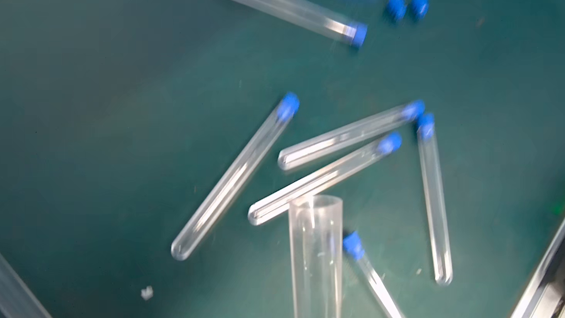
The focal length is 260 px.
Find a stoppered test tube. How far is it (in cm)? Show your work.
Pixel: (232, 181)
Edges: (174, 257), (296, 96)
Size in the image = √((296 − 174)² + (257 − 96)²) = 202 px
True size ≈ 16.3 cm
Depth = focal length × true size / size in the image = 260 × 16.3 / 202 = 21.0 cm
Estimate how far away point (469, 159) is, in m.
0.285
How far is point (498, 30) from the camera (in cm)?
33.0
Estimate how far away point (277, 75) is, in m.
0.244
